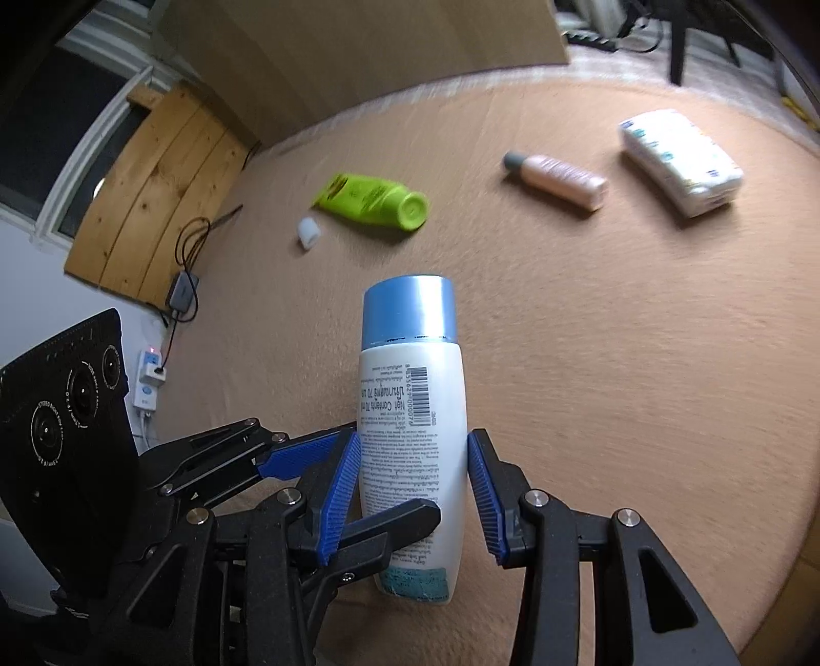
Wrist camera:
If this photo were turned upside down, which would then appear lower in it: the blue cap seen at (x=405, y=308) or the green tube seen at (x=365, y=200)? Format: JSON
Answer: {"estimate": "the green tube"}
Considering only the small white cap seen at (x=308, y=230) and the blue cap seen at (x=405, y=308), is the blue cap seen at (x=405, y=308) in the foreground or the background? Format: JSON
Answer: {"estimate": "the foreground"}
If someone denied that the blue cap seen at (x=405, y=308) is nearer the camera than the green tube seen at (x=365, y=200), would they be wrong or right? Format: JSON
Answer: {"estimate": "wrong"}
